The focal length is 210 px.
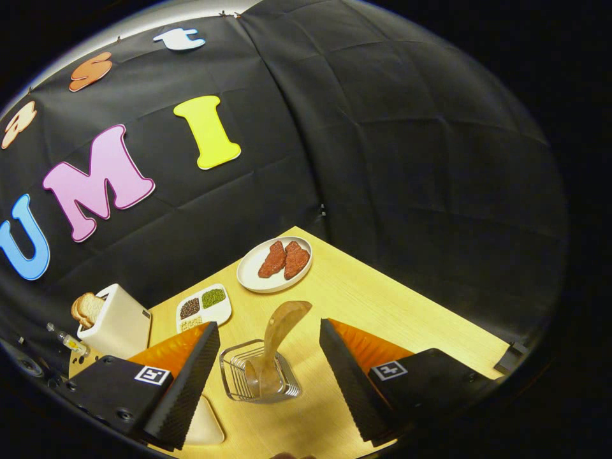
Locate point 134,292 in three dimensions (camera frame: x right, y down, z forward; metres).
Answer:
(-0.584, 0.252, 0.489)

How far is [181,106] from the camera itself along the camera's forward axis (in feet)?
1.59

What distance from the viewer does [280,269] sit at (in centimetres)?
48.7

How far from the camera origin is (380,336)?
271 millimetres

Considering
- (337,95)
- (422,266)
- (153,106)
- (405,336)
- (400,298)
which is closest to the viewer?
(405,336)

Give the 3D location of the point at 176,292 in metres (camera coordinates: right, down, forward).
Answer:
(-0.459, 0.265, 0.600)

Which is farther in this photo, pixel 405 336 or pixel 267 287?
pixel 267 287

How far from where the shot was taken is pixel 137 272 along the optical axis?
0.49m

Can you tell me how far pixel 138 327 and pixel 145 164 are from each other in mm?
560

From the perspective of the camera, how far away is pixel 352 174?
0.76 m

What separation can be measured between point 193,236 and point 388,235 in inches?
28.78

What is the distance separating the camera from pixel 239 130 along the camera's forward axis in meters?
0.65

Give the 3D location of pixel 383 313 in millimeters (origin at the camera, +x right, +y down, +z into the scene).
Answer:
(141, 159, 308)

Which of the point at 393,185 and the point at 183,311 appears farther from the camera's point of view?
the point at 393,185

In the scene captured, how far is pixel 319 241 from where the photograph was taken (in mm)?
553

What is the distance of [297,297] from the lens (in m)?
0.40

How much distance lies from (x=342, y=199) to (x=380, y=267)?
15.09 inches

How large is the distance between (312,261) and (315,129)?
60.6cm

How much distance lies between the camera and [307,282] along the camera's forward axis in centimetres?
43.0

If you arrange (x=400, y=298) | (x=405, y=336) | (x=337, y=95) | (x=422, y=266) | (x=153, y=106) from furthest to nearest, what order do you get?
(x=422, y=266)
(x=337, y=95)
(x=153, y=106)
(x=400, y=298)
(x=405, y=336)

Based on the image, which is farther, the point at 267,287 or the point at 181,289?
the point at 181,289

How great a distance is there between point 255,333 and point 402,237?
64.2 cm

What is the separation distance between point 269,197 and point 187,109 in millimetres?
508
